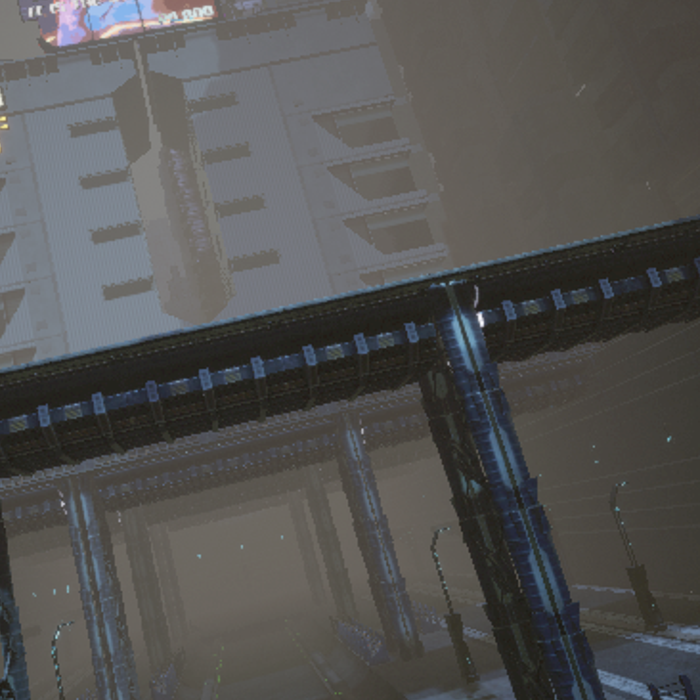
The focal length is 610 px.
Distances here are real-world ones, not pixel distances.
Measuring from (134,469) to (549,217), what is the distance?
4075 centimetres

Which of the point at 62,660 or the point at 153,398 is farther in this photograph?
the point at 62,660

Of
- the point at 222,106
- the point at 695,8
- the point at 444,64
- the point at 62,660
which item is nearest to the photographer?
the point at 695,8

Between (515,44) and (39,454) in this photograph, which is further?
(515,44)

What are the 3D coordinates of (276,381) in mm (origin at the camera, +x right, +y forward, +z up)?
(-1937, 15431, -833)

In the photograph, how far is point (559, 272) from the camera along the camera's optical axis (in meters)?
17.2

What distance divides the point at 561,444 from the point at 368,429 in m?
13.2

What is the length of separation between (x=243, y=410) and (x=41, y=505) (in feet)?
56.2

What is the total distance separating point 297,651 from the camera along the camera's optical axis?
41.6m

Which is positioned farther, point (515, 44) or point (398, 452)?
point (515, 44)

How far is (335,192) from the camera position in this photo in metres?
64.0

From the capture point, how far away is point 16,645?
14120 millimetres

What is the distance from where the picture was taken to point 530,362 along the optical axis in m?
32.9

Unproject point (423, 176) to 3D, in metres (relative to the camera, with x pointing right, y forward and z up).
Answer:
(7.08, 69.86, 17.93)

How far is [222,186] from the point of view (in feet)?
203

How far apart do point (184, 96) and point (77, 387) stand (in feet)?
199

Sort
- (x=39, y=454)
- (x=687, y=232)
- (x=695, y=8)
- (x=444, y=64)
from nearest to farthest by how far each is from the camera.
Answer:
(x=39, y=454) < (x=687, y=232) < (x=695, y=8) < (x=444, y=64)

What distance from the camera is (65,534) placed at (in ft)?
130

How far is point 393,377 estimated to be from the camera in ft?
55.6

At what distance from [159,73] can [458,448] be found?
61784 millimetres

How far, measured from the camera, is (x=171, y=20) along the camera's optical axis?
67.1m

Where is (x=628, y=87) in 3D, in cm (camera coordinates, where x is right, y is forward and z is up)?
(1730, 4548, 1656)

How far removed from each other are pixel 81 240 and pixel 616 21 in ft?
149
